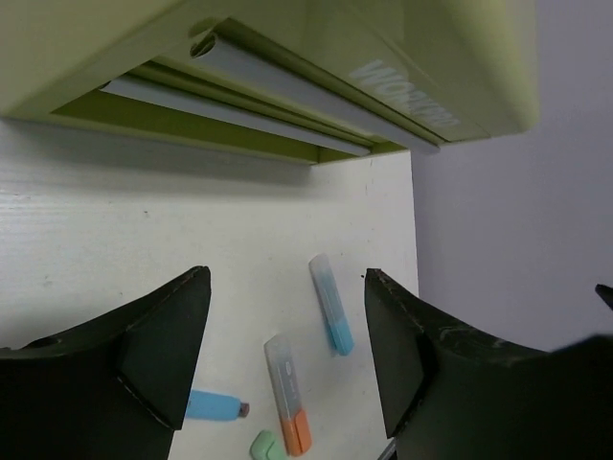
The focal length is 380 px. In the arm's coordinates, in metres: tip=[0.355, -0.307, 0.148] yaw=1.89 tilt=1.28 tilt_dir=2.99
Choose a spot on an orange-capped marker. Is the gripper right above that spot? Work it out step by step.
Orange-capped marker: at (294, 424)
Going straight down, the gripper lands at: (106, 277)
Error right in the image ~ 0.179 m
Error up in the image ~ -0.132 m
Image right, in the arm's axes = (cos(yaw), sin(yaw)) = (cos(1.89), sin(1.89)) = (-0.314, 0.949)
Image up, in the arm's axes = (-sin(yaw), cos(yaw)) = (-0.949, -0.314)
Move = error right * image right + error up * image up = 0.179 * (-0.314, 0.949) + (-0.132) * (-0.949, -0.314) = (0.069, 0.211) m
New position = tip + move = (0.355, -0.307) + (0.069, 0.211) = (0.424, -0.096) m
Length of the move = sqrt(0.069**2 + 0.211**2) = 0.222 m
Lined up (within 0.02 m)? 0.222 >= 0.02, so no
